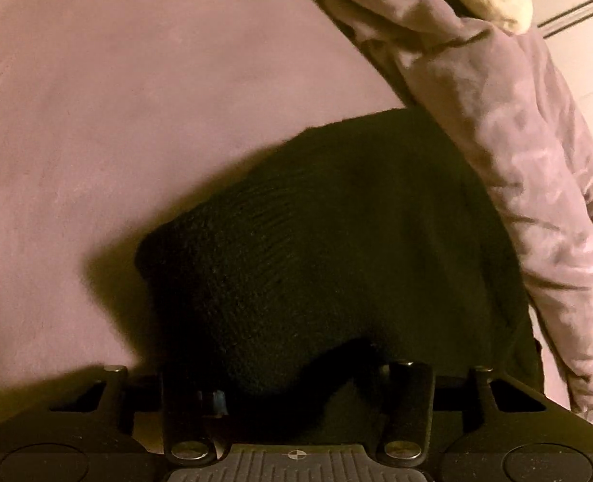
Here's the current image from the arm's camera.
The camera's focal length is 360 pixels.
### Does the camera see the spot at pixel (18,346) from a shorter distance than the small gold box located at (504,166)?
not in view

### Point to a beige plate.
not visible

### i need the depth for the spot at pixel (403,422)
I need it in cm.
7 centimetres

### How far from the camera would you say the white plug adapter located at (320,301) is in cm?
white plug adapter not visible

